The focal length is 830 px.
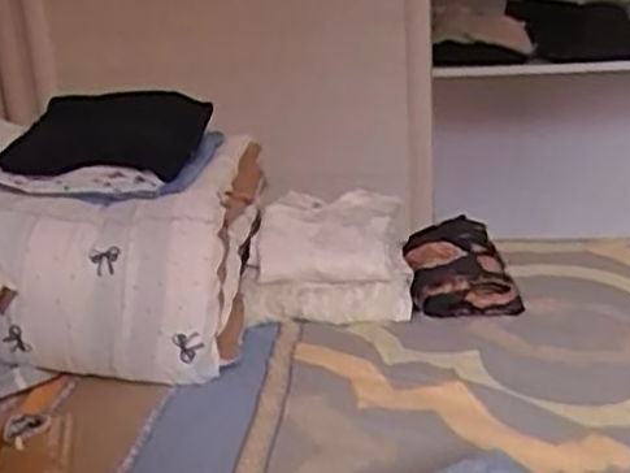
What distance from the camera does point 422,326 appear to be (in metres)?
1.165

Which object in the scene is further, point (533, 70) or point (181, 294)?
point (533, 70)

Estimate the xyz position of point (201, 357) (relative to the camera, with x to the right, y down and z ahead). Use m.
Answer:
(-0.142, 0.153, 1.052)

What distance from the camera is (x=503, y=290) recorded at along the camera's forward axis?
3.875 feet

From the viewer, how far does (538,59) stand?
6.184 ft

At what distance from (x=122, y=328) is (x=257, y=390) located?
0.604ft

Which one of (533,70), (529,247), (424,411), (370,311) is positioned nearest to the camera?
(424,411)

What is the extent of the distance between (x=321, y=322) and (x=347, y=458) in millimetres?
354

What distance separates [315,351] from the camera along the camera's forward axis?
110.5 centimetres

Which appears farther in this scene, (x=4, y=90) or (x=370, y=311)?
(x=4, y=90)

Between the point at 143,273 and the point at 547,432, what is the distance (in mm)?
509

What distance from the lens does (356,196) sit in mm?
1352

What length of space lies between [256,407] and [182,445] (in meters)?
0.101

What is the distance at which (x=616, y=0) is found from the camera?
6.425 feet

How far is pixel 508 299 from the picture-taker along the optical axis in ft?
3.866

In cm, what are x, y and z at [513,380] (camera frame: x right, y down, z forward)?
(25.5, 18.4, 106.5)

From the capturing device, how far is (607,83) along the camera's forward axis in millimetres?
1860

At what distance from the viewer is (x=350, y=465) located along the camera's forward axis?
829 millimetres

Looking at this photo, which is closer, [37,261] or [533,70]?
[37,261]

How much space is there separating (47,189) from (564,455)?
0.762 m

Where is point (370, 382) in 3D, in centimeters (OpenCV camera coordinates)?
(6.9, 18.0, 102.9)

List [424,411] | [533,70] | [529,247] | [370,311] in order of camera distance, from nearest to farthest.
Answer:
[424,411] < [370,311] < [529,247] < [533,70]

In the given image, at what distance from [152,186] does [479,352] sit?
48.9 cm
